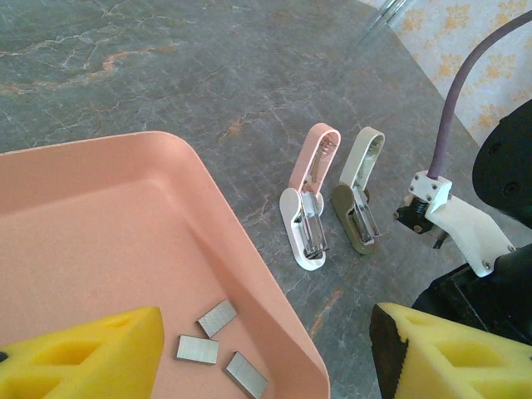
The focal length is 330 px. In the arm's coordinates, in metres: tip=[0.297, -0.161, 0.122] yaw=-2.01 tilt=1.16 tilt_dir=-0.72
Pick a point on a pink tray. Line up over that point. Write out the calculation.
Pink tray: pixel (119, 224)
Where the gripper would land: (157, 372)
Error right in the picture: about -0.039 m
Error up in the picture: about 0.079 m
Picture right, in the arm's axes = (cos(yaw), sin(yaw)) = (cos(-2.01), sin(-2.01)) = (-0.425, -0.905)
Picture up, in the arm's axes = (-sin(yaw), cos(yaw)) = (0.905, -0.425)
Move = error right * picture right + error up * picture up = -0.039 * (-0.425, -0.905) + 0.079 * (0.905, -0.425) = (0.088, 0.002) m
Target = tip + move = (0.297, -0.161) + (0.088, 0.002) = (0.385, -0.159) m
Distance to move = sqrt(0.088^2 + 0.002^2) = 0.088 m
Lined up already (within 0.02 m)? 0.088 >= 0.02, so no
